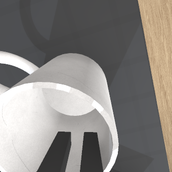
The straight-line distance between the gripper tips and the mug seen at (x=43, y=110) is 6.2 centimetres.
